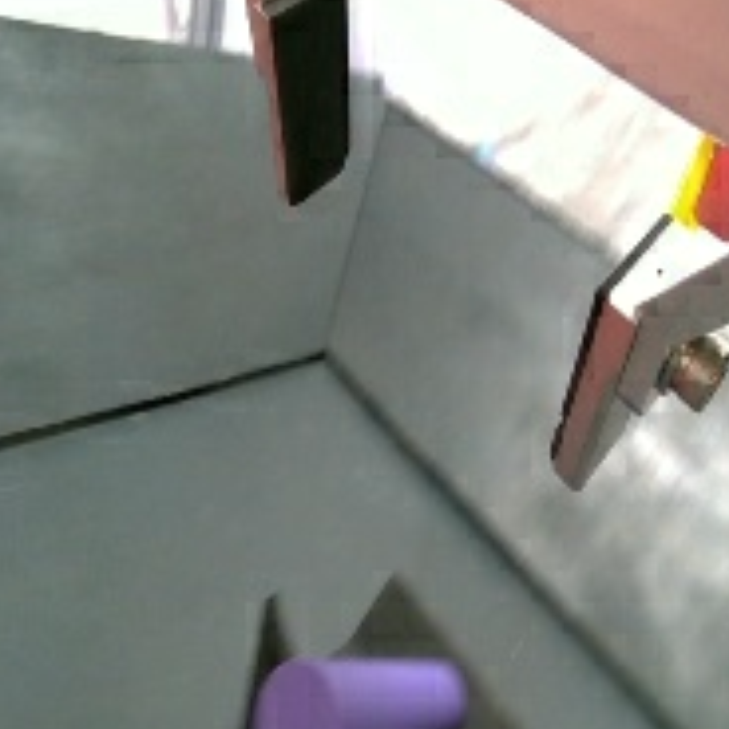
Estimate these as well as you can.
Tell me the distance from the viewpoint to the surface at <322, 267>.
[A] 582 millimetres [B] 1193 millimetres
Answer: [A] 582 millimetres
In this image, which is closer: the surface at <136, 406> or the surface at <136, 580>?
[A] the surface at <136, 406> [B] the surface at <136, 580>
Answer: [B] the surface at <136, 580>
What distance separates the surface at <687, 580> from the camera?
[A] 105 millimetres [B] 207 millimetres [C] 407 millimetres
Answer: [C] 407 millimetres
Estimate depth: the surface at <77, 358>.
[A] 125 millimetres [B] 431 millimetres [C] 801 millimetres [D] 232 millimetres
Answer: [B] 431 millimetres
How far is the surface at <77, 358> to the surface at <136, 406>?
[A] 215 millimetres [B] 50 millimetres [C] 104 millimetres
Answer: [B] 50 millimetres
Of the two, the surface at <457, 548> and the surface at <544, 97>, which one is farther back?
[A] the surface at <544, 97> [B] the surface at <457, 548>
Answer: [A] the surface at <544, 97>
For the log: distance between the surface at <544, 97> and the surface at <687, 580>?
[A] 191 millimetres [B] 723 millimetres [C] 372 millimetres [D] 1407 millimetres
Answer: [C] 372 millimetres
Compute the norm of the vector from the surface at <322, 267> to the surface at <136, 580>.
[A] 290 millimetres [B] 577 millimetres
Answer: [A] 290 millimetres
